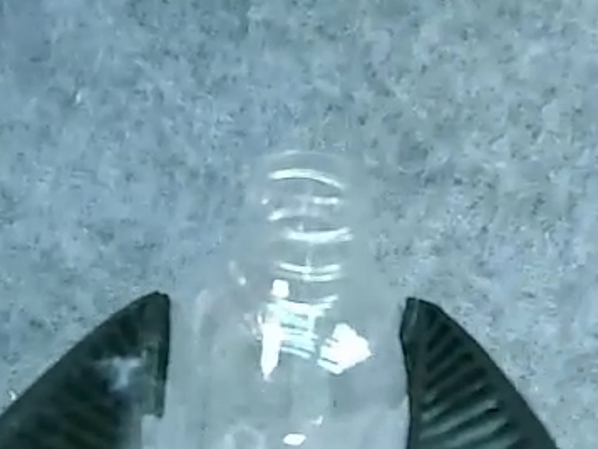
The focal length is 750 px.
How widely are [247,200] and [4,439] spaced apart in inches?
3.75

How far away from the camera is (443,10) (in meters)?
0.17

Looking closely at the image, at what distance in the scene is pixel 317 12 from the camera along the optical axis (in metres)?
0.17

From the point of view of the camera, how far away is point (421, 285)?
187mm

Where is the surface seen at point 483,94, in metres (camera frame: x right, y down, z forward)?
(0.044, -0.031, 0.180)

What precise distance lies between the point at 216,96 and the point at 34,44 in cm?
4.1

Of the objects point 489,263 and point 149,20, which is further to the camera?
point 489,263

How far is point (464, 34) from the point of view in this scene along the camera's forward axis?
0.18m

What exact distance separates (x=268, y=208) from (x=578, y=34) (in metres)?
0.09

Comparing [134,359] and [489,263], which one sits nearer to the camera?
[134,359]

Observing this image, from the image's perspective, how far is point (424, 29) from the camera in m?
0.17

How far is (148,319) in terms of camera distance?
11.7 centimetres

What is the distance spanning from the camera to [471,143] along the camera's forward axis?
18.2 cm

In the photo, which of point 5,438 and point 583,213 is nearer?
point 5,438

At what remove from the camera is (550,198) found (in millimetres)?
187

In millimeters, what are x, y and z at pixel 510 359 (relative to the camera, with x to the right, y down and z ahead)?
(54, 34, 195)

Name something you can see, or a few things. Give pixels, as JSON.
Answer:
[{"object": "clear bottle", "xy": [300, 345]}]
